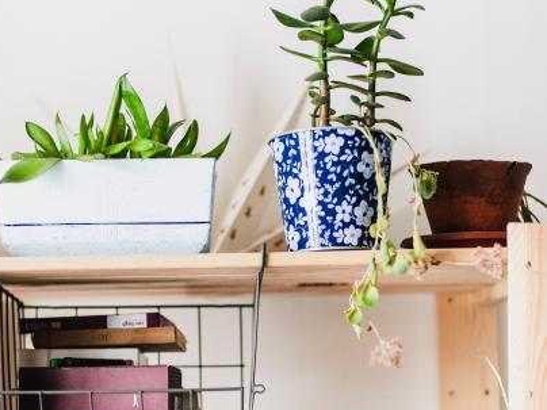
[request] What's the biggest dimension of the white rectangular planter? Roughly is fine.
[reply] That's around 0.2 m.
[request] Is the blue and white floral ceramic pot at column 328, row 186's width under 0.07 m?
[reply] No.
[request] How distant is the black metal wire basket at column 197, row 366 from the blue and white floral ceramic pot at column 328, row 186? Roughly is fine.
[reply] The distance is about 0.4 m.
